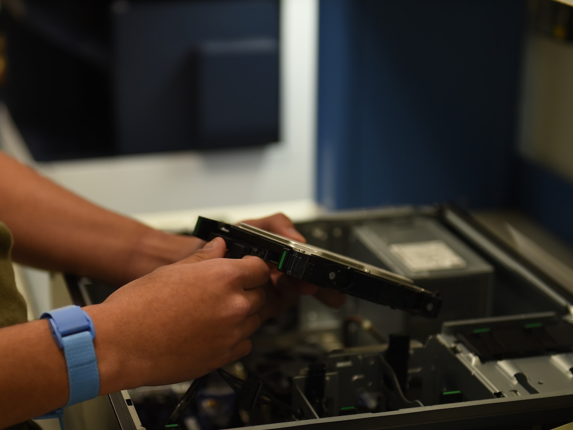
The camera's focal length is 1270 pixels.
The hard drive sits 28.5 inches from the camera.
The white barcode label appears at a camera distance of 36.4 inches.
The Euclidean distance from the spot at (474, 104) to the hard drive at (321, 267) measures 19.0 inches.
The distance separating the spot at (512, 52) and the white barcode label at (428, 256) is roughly 12.0 inches.
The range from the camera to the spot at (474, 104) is 45.5 inches.
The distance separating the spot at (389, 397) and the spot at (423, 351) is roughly 1.5 inches.
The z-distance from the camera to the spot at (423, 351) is 31.1 inches.
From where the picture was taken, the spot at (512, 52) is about 44.9 inches away.
